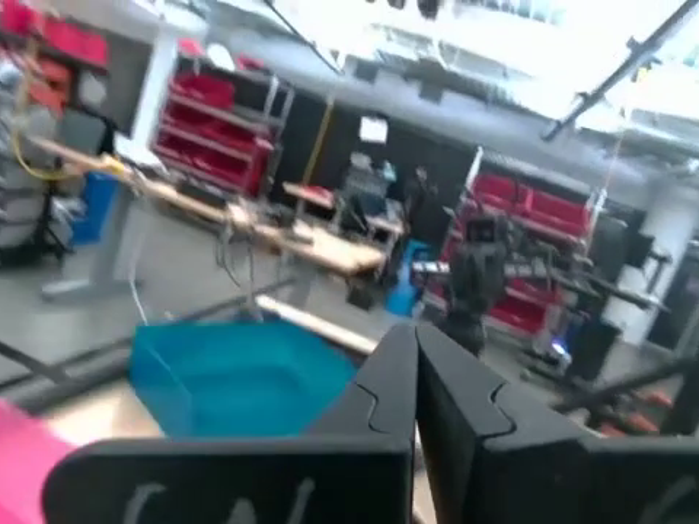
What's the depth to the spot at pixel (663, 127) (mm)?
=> about 4457 millimetres
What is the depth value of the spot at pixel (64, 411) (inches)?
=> about 19.2 inches
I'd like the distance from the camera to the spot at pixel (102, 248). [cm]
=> about 296.9 centimetres
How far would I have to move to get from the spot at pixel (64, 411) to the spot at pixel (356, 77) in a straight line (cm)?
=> about 534.2 centimetres
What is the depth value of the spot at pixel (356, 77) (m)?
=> about 5.328 metres
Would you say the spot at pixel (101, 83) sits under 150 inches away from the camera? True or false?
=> true
